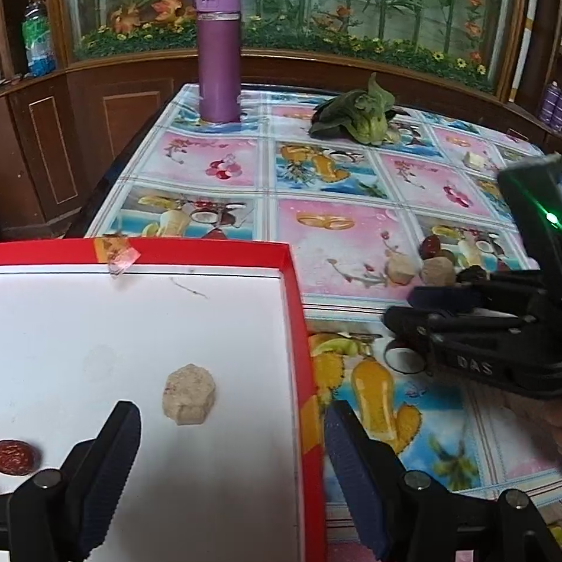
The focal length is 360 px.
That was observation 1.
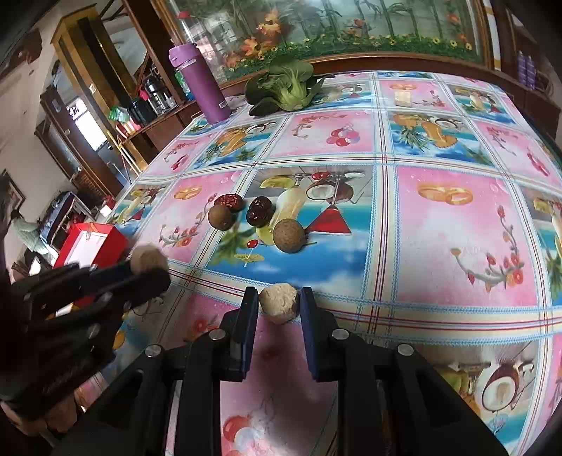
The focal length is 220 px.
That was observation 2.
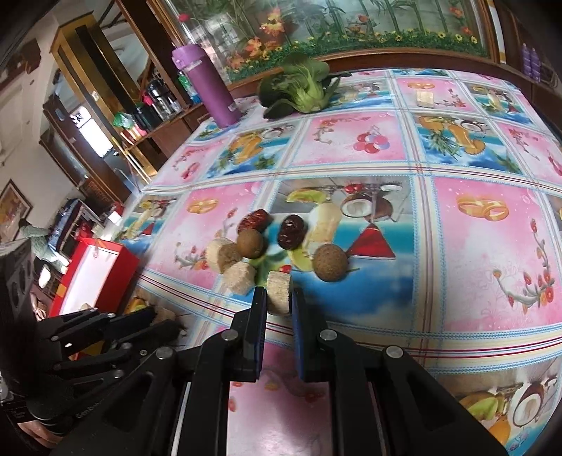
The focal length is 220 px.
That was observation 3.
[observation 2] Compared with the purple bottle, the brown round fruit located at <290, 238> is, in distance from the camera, closer.
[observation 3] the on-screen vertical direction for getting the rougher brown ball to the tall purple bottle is up
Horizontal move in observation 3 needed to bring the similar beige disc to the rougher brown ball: right.
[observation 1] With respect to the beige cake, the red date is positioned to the left in the frame.
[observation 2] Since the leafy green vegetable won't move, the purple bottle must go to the right in the image to meet it.
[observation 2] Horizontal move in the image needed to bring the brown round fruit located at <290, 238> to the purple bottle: left.
